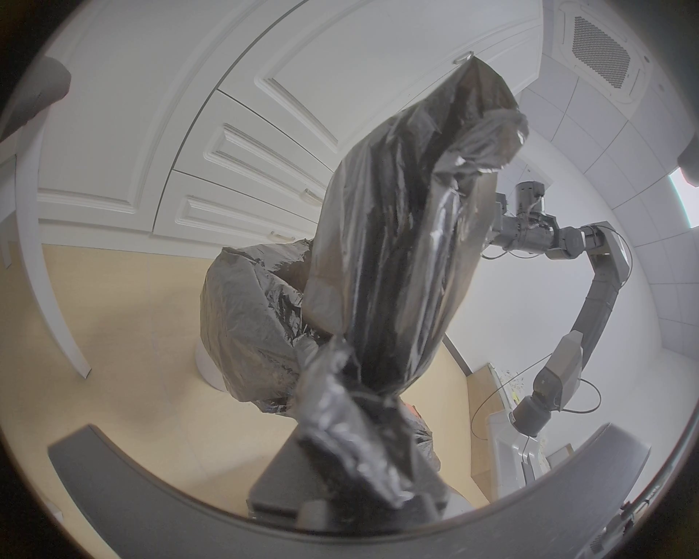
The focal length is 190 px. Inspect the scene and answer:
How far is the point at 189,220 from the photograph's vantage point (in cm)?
38.4

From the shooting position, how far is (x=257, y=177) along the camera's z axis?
1.350 ft

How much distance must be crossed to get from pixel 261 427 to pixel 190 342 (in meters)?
0.255

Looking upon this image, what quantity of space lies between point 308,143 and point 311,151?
24mm

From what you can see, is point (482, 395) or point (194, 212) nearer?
point (194, 212)

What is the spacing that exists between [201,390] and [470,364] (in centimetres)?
245.2

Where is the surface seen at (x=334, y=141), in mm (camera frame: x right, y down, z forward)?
(-38, -381, 444)

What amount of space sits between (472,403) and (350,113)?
225.3 cm

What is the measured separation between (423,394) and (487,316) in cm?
138.0

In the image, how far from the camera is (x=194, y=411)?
0.850 ft

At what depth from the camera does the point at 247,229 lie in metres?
0.533

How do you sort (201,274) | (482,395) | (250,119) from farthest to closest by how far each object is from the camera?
1. (482,395)
2. (201,274)
3. (250,119)

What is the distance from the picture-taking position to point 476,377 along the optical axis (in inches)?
68.17

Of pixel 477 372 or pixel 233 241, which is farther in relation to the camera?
pixel 477 372

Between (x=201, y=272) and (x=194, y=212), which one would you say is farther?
(x=201, y=272)

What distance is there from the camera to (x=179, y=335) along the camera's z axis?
335mm

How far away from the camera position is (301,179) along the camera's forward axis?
0.492m

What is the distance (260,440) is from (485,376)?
221.0cm

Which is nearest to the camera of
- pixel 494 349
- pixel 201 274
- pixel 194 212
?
pixel 194 212

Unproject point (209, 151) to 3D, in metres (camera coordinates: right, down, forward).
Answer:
(-0.291, -0.270, 0.289)

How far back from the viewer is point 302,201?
0.567m

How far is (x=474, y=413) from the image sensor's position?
1.262 m

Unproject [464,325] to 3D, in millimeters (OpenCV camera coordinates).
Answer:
(1324, 518, 1919)
